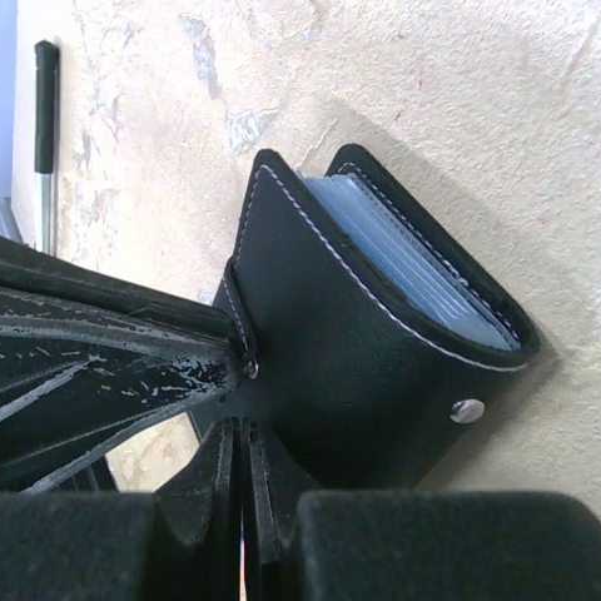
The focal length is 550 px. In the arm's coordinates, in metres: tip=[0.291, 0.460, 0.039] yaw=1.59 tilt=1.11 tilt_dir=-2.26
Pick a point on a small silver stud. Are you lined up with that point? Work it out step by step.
Small silver stud: pixel (465, 411)
Spot straight below the gripper: (323, 420)
Offset right in the image ≈ 0.059 m
Offset up in the image ≈ 0.021 m
Image right, in the arm's axes = (cos(yaw), sin(yaw)) = (cos(1.59), sin(1.59)) = (-0.019, 1.000)
Image up, in the arm's axes = (-sin(yaw), cos(yaw)) = (-1.000, -0.019)
Move = offset right × image right + offset up × image up = 0.059 × (-0.019, 1.000) + 0.021 × (-1.000, -0.019) = (-0.022, 0.059) m
Target = tip + move = (0.291, 0.460) + (-0.022, 0.059) = (0.269, 0.519) m
Length of the move = √((-0.022)² + 0.059²) = 0.063 m
Lined up (within 0.02 m)? 0.063 ≥ 0.02, so no
